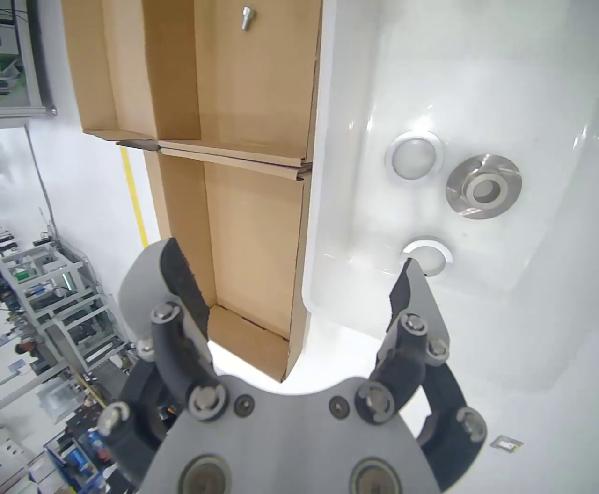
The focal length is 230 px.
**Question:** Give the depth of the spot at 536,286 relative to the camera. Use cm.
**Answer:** The spot at 536,286 sits 19.5 cm from the camera.

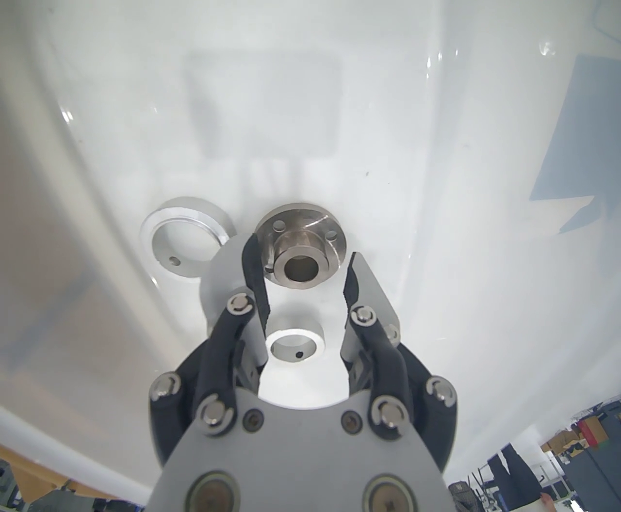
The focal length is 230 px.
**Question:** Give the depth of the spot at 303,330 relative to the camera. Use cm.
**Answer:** The spot at 303,330 sits 17.2 cm from the camera.

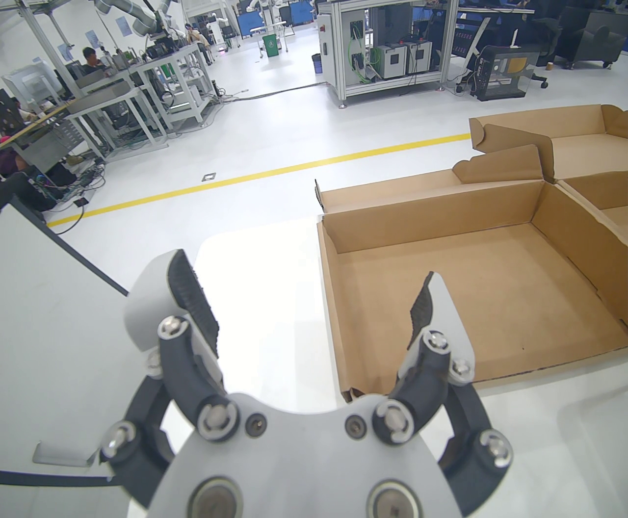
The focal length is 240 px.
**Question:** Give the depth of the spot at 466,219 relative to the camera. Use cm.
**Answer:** The spot at 466,219 sits 32.8 cm from the camera.

